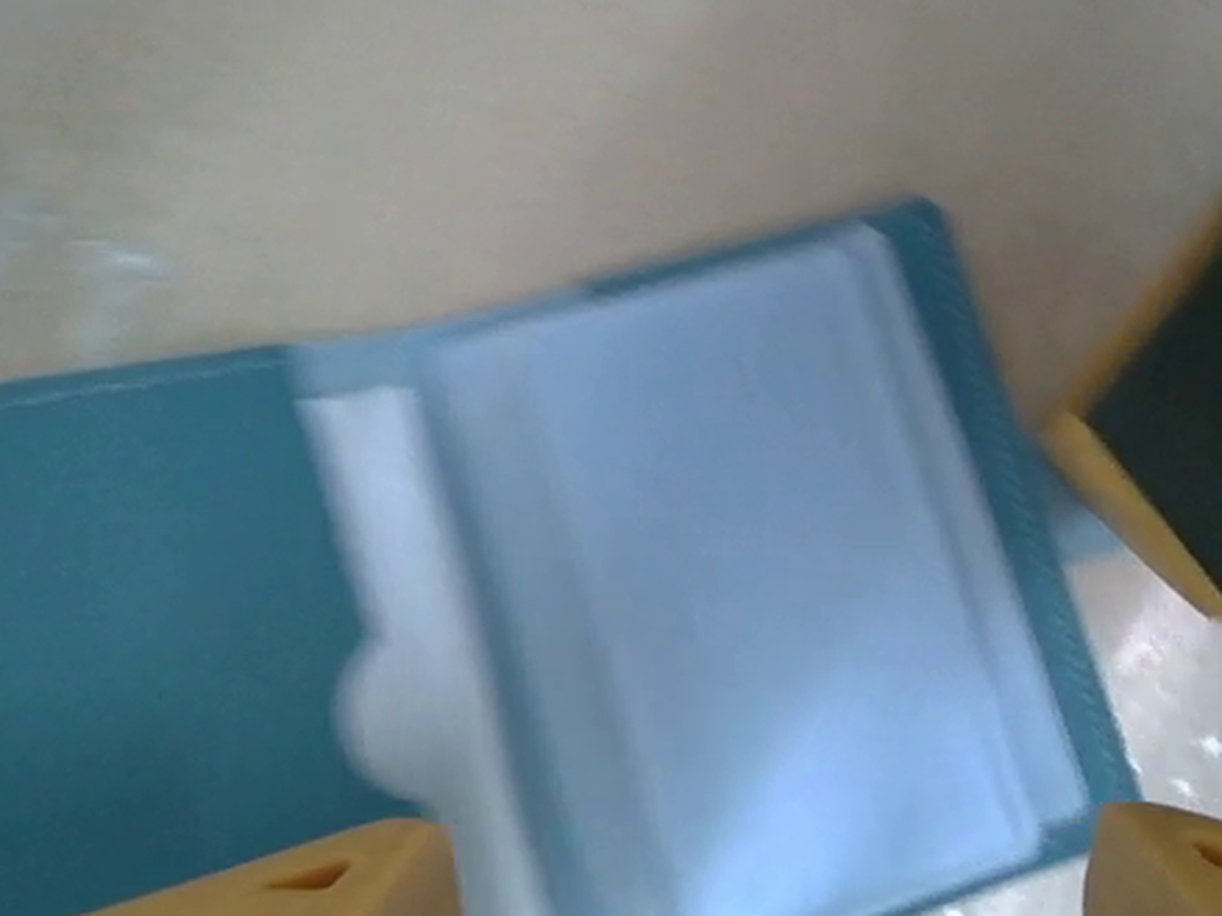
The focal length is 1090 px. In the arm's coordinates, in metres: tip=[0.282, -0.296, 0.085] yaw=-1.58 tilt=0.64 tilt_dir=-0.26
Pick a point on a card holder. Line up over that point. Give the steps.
Card holder: pixel (711, 661)
Going straight down, the gripper lands at: (679, 769)
Offset right in the image ≈ 0.005 m
Offset up in the image ≈ 0.016 m
Image right, in the arm's axes = (cos(yaw), sin(yaw)) = (cos(-1.58), sin(-1.58)) = (-0.009, -1.000)
Image up, in the arm's axes = (-sin(yaw), cos(yaw)) = (1.000, -0.009)
Move = offset right * image right + offset up * image up = 0.005 * (-0.009, -1.000) + 0.016 * (1.000, -0.009) = (0.016, -0.005) m
Target = tip + move = (0.282, -0.296) + (0.016, -0.005) = (0.298, -0.301) m
Length of the move = sqrt(0.016^2 + (-0.005)^2) = 0.017 m
Lined up before the move (within 0.02 m)? 0.017 < 0.02, so yes
